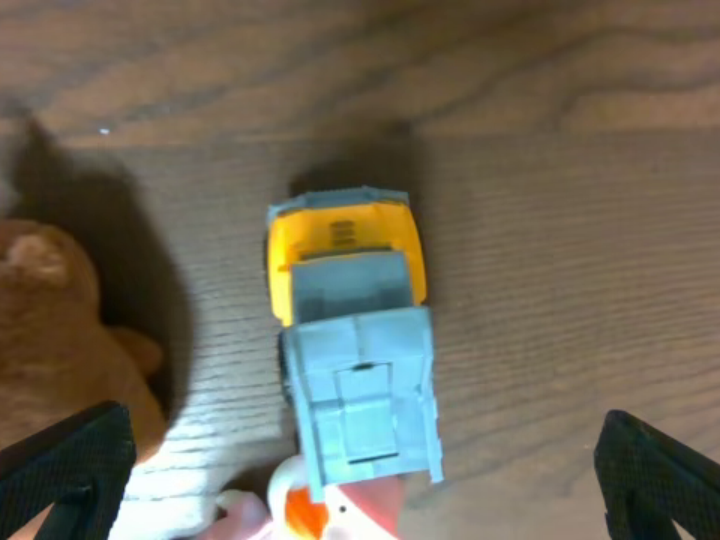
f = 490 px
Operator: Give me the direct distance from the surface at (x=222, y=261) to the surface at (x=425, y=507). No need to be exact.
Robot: Roughly 6 inches.
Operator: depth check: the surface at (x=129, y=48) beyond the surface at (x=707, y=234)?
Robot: No.
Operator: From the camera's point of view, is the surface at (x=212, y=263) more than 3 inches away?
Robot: Yes.
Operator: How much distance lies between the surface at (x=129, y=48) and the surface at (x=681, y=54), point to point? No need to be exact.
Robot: Roughly 10 inches.
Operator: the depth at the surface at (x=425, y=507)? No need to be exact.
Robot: Roughly 9 inches.
